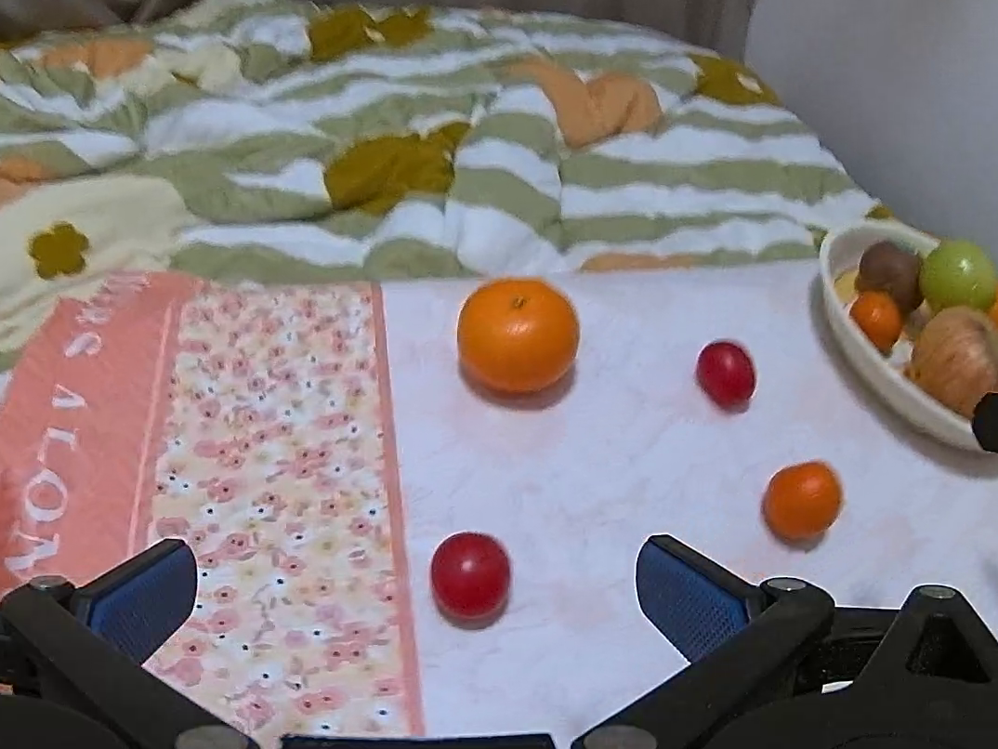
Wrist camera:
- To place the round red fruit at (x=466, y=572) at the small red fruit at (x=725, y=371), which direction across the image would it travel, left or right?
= right
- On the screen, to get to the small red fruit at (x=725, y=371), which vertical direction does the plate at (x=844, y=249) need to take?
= down
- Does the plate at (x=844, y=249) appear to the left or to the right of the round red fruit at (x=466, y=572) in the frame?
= right
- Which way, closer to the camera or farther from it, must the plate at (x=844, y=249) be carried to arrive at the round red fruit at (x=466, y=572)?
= closer
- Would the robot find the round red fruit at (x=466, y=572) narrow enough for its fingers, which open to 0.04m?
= yep
